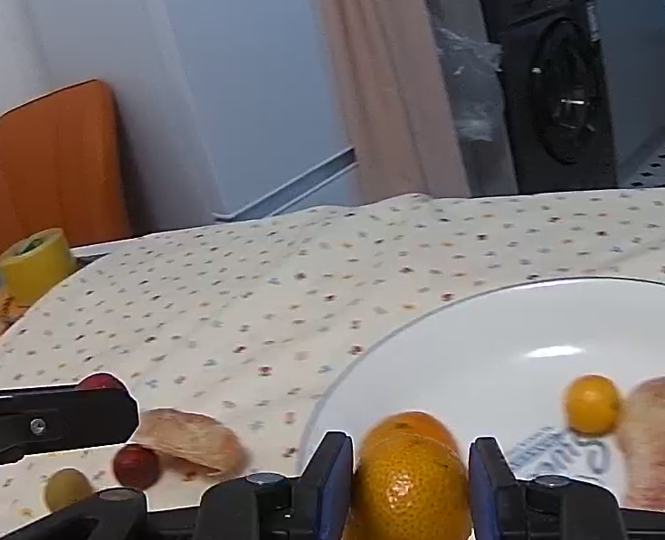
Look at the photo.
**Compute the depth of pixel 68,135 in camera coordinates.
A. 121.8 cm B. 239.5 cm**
A.

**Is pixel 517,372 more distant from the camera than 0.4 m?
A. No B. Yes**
A.

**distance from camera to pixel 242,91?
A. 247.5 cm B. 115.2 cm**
B.

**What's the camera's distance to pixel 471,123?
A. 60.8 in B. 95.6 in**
A.

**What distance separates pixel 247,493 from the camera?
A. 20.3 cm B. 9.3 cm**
B.

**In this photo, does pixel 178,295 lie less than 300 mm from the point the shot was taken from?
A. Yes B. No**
B.

